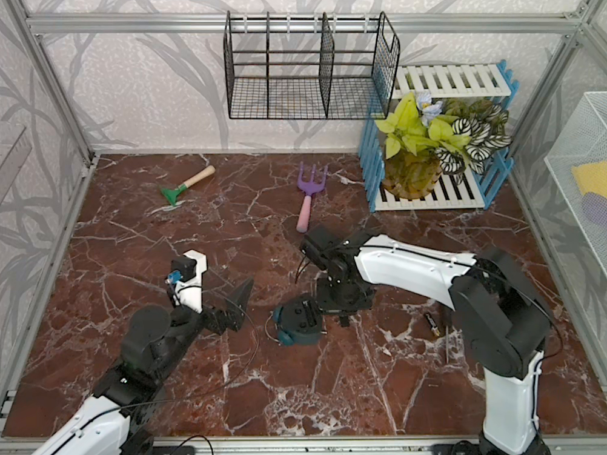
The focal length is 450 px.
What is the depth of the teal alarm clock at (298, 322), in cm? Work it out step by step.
Endpoints: (273, 322), (323, 322)
Physical size ~ 10.0 cm
Apparent size = 323 - 273 = 50 px
Depth = focal length * physical size / apparent size = 450 * 10.0 / 50 = 90.0 cm
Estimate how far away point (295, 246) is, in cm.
104.5
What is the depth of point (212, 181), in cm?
117.5
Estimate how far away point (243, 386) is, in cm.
84.2
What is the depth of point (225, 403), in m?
0.823
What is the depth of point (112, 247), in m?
1.046
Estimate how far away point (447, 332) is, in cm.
90.2
